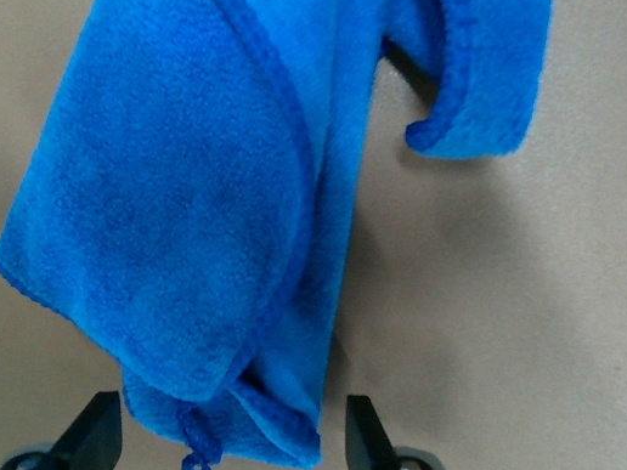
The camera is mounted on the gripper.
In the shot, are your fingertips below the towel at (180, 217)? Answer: Yes.
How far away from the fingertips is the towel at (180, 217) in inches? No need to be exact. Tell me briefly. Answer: Something like 3 inches.
